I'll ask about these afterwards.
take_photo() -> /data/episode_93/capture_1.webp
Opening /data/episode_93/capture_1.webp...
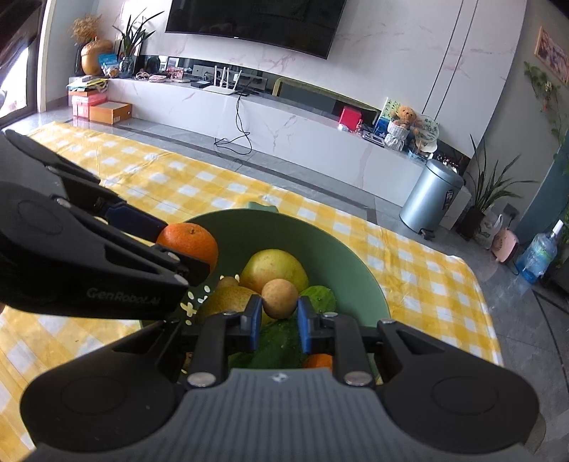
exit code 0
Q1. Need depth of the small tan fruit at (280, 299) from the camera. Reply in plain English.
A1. The distance between the camera and the small tan fruit at (280, 299) comes out to 0.14 m.

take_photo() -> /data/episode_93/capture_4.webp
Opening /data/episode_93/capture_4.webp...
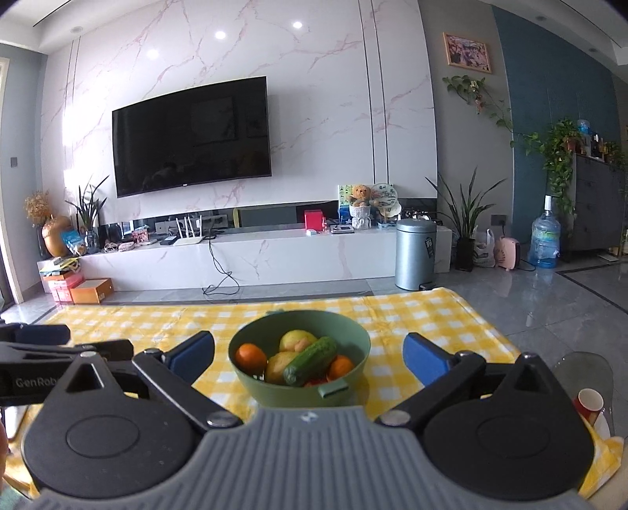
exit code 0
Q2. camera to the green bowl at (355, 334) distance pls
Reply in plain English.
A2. Along the camera's viewing axis, the green bowl at (355, 334) is 0.44 m out.

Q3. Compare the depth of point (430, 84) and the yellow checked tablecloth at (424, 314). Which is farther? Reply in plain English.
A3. In terms of distance to the camera, between point (430, 84) and the yellow checked tablecloth at (424, 314) the larger belongs to point (430, 84).

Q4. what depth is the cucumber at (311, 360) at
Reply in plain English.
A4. The cucumber at (311, 360) appears at a camera distance of 0.33 m.

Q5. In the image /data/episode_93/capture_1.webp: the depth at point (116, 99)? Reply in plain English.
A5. Seen from the camera, point (116, 99) lies at a depth of 1.62 m.

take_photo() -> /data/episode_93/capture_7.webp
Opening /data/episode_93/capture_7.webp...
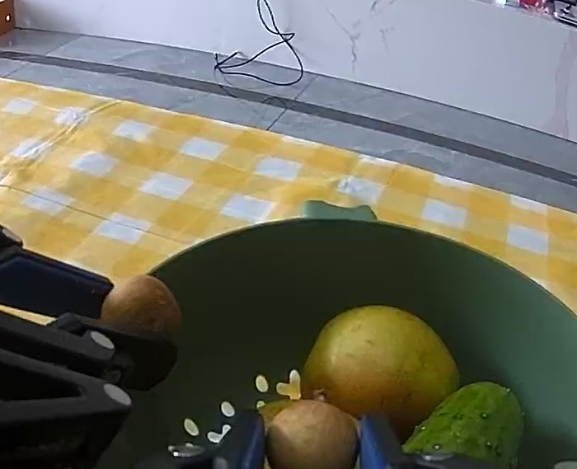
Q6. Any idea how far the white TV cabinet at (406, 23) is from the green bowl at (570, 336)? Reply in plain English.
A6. From the white TV cabinet at (406, 23) to the green bowl at (570, 336) it is 1.45 m.

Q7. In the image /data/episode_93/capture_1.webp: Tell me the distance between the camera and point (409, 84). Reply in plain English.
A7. As far as I can tell, point (409, 84) is 1.37 m from the camera.

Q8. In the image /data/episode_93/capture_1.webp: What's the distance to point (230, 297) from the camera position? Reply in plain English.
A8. The photo places point (230, 297) at a depth of 0.20 m.

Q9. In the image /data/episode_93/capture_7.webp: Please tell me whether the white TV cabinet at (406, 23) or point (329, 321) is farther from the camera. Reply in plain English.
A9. Given the white TV cabinet at (406, 23) and point (329, 321), the farther one from the lens is the white TV cabinet at (406, 23).

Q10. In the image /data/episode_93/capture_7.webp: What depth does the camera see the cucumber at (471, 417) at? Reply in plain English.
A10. Measured from the camera, the cucumber at (471, 417) is 0.19 m away.

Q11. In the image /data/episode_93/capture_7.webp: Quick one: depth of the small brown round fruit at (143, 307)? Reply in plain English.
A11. The small brown round fruit at (143, 307) has a depth from the camera of 0.19 m.

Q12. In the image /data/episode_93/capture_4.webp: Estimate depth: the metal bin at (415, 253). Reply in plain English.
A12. The distance between the camera and the metal bin at (415, 253) comes out to 1.62 m.

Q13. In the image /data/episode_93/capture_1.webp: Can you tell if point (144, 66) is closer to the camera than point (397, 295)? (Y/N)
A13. N.

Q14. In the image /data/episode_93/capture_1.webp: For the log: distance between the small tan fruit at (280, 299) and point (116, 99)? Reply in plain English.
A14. The segment joining the small tan fruit at (280, 299) and point (116, 99) has a length of 2.29 m.

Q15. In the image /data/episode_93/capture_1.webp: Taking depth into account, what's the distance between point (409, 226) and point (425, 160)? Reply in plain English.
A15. The estimated distance from point (425, 160) to point (409, 226) is 0.49 m.

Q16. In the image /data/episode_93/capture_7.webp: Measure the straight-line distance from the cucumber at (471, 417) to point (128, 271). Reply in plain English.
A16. The straight-line distance between the cucumber at (471, 417) and point (128, 271) is 0.23 m.

